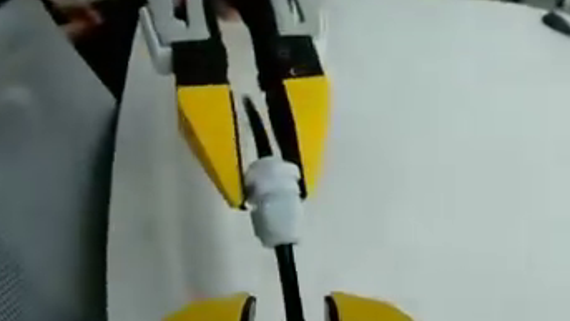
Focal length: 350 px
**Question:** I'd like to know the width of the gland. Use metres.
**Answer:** roughly 0.019m

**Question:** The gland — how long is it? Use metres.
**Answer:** roughly 0.032m

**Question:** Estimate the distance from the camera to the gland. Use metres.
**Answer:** roughly 0.120m

